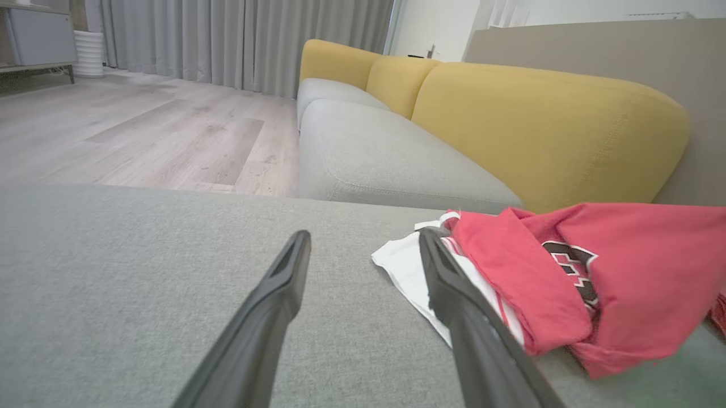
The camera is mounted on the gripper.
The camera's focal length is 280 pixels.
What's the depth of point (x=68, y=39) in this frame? 181.9 centimetres
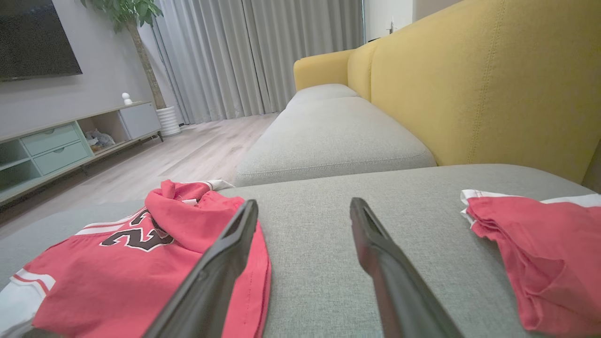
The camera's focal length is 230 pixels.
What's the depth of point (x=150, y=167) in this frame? 194.5 centimetres
